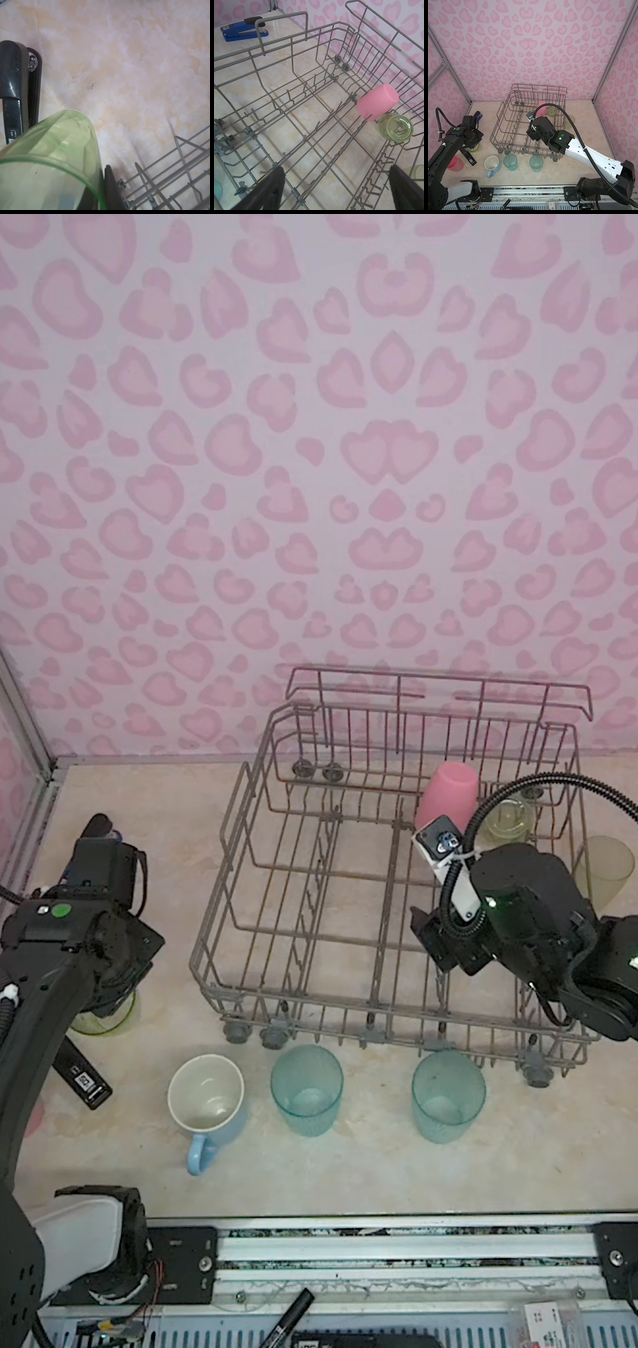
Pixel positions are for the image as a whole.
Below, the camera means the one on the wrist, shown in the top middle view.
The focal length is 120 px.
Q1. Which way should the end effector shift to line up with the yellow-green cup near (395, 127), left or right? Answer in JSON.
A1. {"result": "right"}

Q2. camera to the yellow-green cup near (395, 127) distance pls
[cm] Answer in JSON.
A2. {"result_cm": 31.5}

